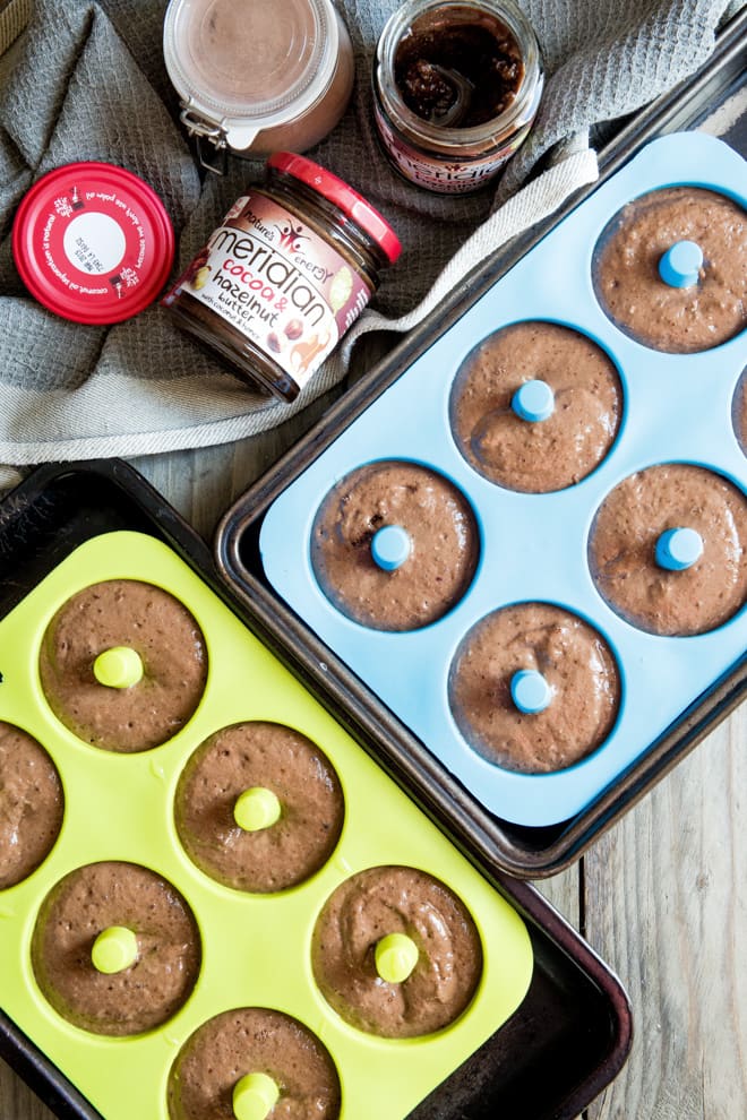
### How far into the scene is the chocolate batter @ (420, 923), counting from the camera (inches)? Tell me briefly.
About 26.0 inches.

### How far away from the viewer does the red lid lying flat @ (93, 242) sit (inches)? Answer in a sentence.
I'd say 27.2 inches.

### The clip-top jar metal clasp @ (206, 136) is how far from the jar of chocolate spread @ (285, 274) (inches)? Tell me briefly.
Just about 2.9 inches.

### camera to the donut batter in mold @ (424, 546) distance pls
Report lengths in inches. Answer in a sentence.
It's about 26.3 inches away.

